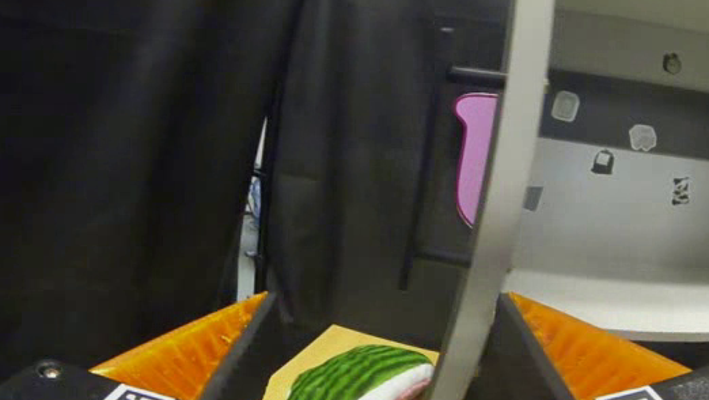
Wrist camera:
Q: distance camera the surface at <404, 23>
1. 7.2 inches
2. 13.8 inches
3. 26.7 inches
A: 3.
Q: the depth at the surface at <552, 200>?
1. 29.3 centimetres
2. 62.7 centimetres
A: 2.
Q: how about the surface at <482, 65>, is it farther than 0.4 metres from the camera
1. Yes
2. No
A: 1.
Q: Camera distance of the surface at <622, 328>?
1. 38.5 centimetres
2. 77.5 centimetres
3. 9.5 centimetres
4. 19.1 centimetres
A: 1.
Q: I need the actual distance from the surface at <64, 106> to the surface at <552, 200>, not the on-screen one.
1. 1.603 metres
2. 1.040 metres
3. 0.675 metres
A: 3.
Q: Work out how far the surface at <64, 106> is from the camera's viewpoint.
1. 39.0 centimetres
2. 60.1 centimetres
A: 1.
